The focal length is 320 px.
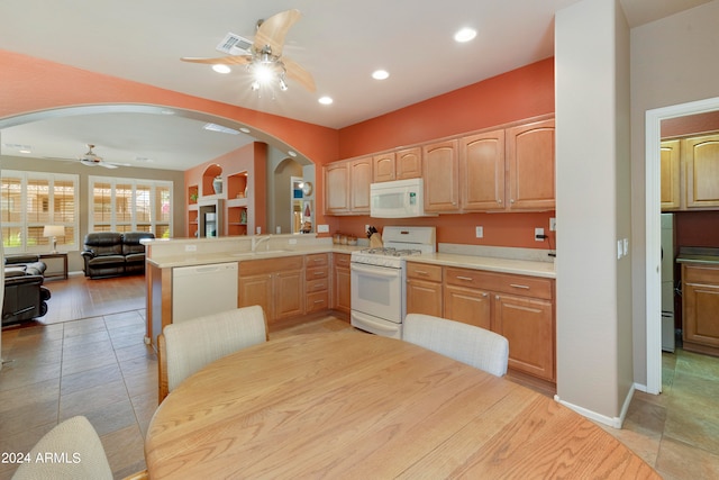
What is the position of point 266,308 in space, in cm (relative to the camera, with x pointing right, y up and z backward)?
(-106, -78, -366)

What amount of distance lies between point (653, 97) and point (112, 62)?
426 cm

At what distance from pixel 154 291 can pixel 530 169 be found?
11.8ft

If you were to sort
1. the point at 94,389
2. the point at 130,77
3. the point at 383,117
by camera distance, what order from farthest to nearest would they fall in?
1. the point at 383,117
2. the point at 130,77
3. the point at 94,389

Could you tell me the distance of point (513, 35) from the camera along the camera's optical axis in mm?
2424

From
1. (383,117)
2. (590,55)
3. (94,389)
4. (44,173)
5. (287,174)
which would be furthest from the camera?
(44,173)

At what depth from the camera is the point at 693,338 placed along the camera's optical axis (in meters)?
2.98

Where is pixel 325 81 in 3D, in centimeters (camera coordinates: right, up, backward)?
(-34, 159, -322)

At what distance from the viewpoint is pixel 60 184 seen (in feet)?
24.5

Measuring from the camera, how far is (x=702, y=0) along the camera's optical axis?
2031 millimetres

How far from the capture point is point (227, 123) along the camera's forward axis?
12.6 ft

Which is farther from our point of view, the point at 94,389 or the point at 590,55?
the point at 94,389

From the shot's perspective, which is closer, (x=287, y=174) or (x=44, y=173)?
(x=287, y=174)

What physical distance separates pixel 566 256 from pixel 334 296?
9.17 ft

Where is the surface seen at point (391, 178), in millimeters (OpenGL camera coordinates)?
(376, 726, -3773)

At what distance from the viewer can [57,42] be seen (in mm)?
2459

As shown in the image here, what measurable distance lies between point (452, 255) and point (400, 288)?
66cm

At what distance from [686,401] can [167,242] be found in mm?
4660

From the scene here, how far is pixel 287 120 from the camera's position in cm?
430

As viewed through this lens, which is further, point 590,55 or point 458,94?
point 458,94

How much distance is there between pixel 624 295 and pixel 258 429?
240cm

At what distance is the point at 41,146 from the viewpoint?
20.1ft

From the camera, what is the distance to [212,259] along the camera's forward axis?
11.1ft
